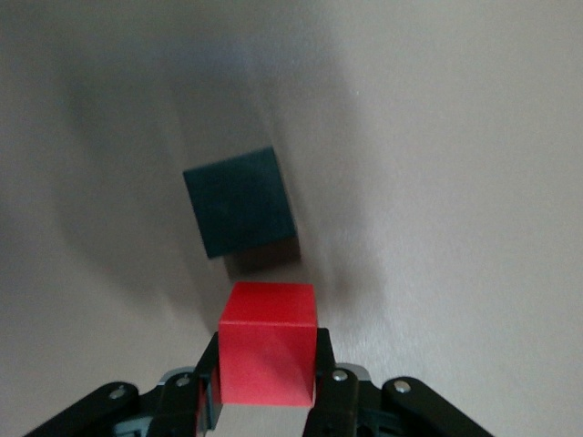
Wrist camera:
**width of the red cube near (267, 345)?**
3.4 centimeters

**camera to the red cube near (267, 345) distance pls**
11.9 centimeters

